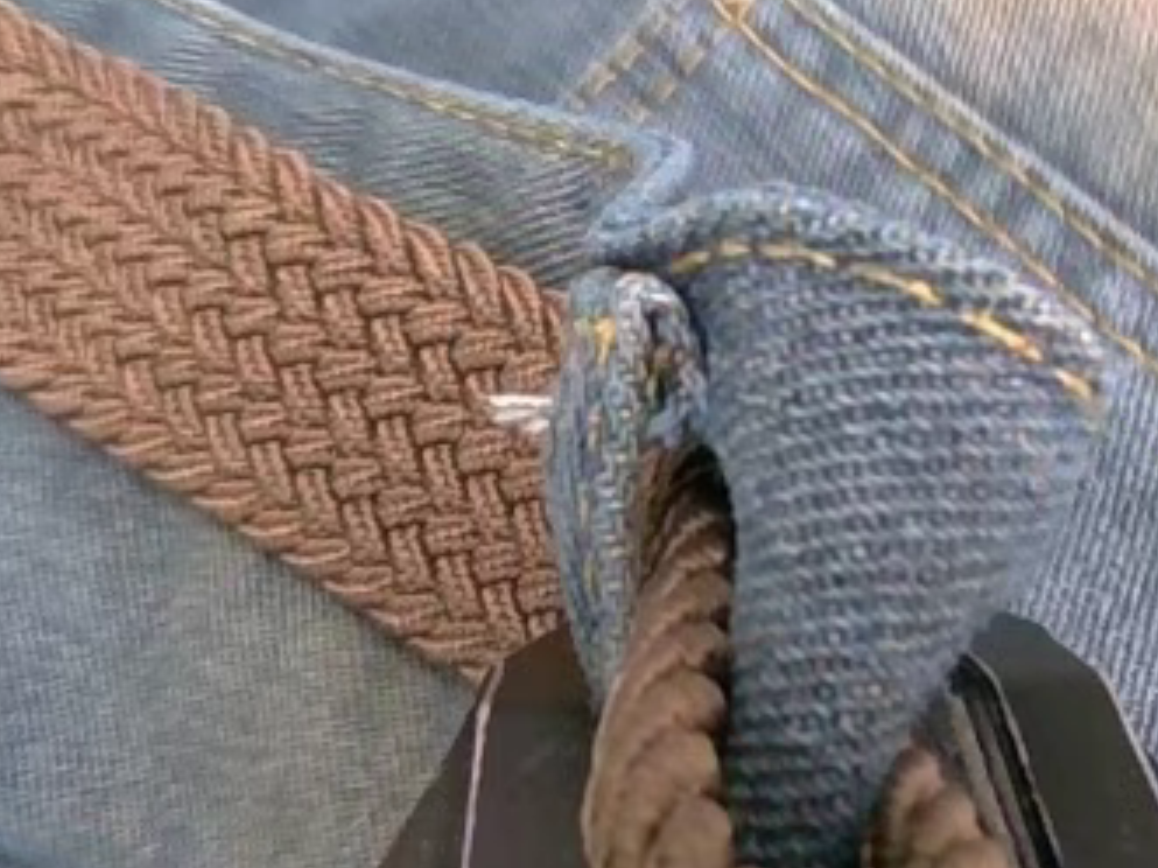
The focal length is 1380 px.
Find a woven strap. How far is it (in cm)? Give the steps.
Position in the image: (232, 320)
Edges: (52, 414), (233, 123)
Span in pixels = sqrt((233 - 52)^2 + (414 - 123)^2) = 343 px
Physical span ≈ 2.7 cm
Distance from the camera = focal length * physical span / span in pixels = 1380 * 2.7 / 343 = 10.9 cm
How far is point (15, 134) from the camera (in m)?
0.114
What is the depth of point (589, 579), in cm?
7.5
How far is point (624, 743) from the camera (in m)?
0.063
